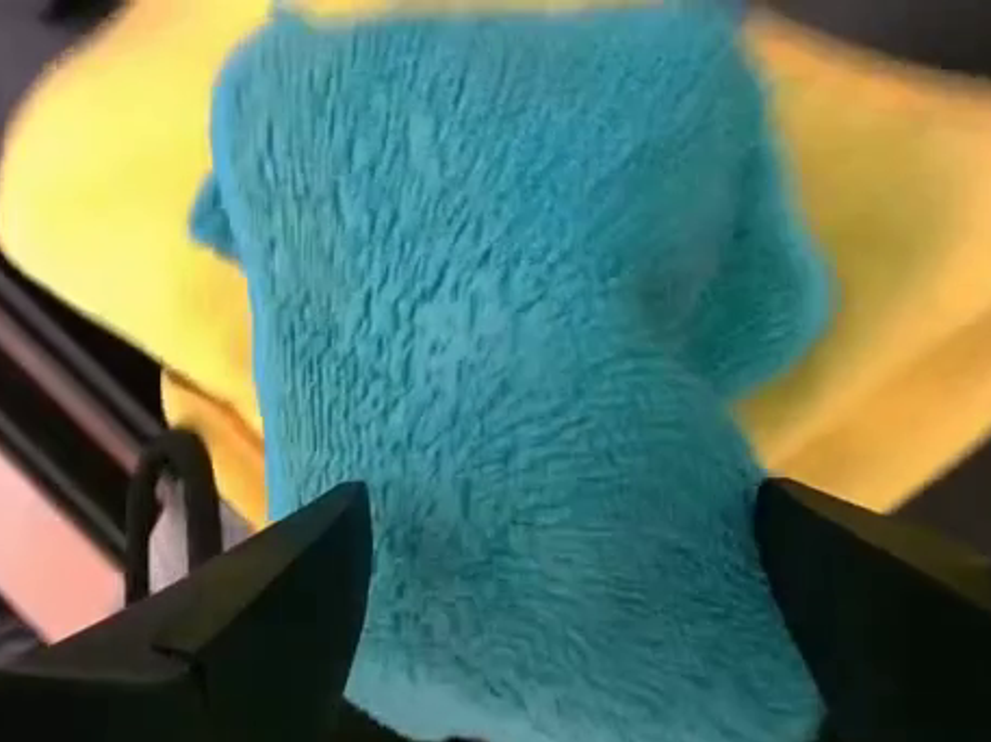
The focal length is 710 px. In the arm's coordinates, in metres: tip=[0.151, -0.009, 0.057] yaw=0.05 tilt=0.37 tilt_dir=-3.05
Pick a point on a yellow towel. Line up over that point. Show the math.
Yellow towel: at (924, 304)
Where the gripper would land: (560, 520)
Offset right in the image ≈ 0.054 m
Offset up in the image ≈ 0.025 m
Image right, in the arm's axes = (cos(yaw), sin(yaw)) = (cos(0.05), sin(0.05)) = (0.999, 0.050)
Image up, in the arm's axes = (-sin(yaw), cos(yaw)) = (-0.050, 0.999)
Move = offset right × image right + offset up × image up = 0.054 × (0.999, 0.050) + 0.025 × (-0.050, 0.999) = (0.053, 0.028) m
Goal = tip + move = (0.151, -0.009) + (0.053, 0.028) = (0.204, 0.019) m
Distance to move = √(0.053² + 0.028²) = 0.060 m
Lined up before the move (within 0.02 m)? 0.060 ≥ 0.02, so no
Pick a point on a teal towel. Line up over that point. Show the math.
Teal towel: at (512, 372)
Where the gripper would land: (560, 520)
Offset right in the image ≈ -0.011 m
Offset up in the image ≈ 0.021 m
Image right, in the arm's axes = (cos(yaw), sin(yaw)) = (cos(0.05), sin(0.05)) = (0.999, 0.050)
Image up, in the arm's axes = (-sin(yaw), cos(yaw)) = (-0.050, 0.999)
Move = offset right × image right + offset up × image up = -0.011 × (0.999, 0.050) + 0.021 × (-0.050, 0.999) = (-0.012, 0.020) m
Goal = tip + move = (0.151, -0.009) + (-0.012, 0.020) = (0.139, 0.011) m
Distance to move = √((-0.012)² + 0.020²) = 0.023 m
Lined up before the move (within 0.02 m)? 0.023 ≥ 0.02, so no
